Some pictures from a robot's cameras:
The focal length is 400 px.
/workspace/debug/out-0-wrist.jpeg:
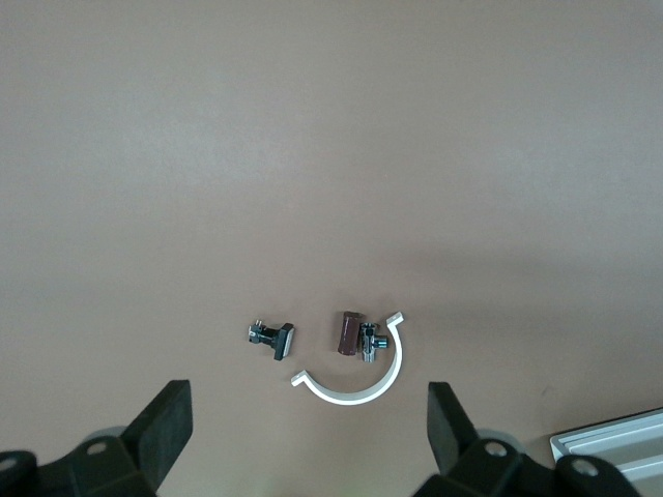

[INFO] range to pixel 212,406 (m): 0.636
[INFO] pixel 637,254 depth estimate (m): 0.608
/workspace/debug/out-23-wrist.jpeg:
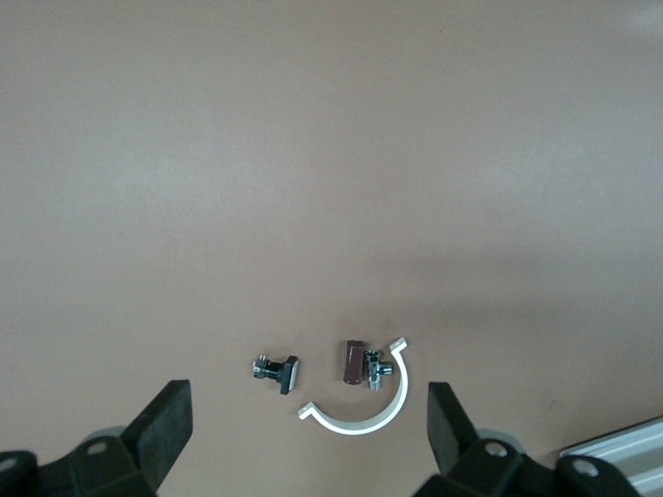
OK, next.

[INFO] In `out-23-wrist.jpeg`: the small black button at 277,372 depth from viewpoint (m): 0.600
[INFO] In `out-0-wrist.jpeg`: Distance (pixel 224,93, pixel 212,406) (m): 0.477
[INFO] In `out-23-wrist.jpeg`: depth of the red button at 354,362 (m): 0.598
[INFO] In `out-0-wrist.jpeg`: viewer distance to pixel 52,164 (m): 0.581
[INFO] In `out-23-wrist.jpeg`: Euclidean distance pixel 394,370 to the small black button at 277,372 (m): 0.180
